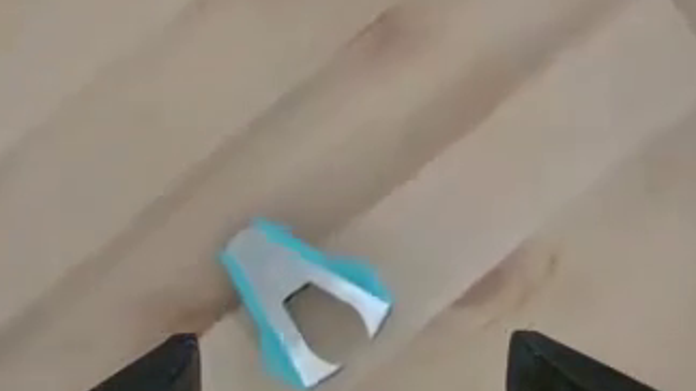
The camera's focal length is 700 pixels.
<question>Would lining up on the blue staple remover at [278, 271] mean heading right?</question>
<answer>no</answer>
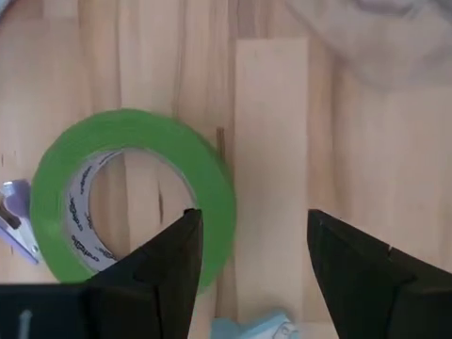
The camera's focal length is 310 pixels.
<question>Would lining up on the green tape roll at [129, 192] mean heading right?</question>
<answer>no</answer>
